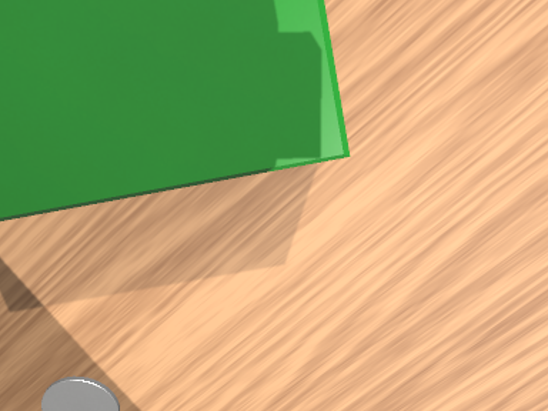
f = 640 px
How much distance separates the camera from the coin at x=80, y=407 (inches)?
=> 7.9 in
Which is the more faraway one, the block at x=109, y=44 or the point at x=120, y=358?
=> the point at x=120, y=358
Work out how far the point at x=249, y=92 is from the camera's viewpoint. Give it in inches.
=> 4.7 in
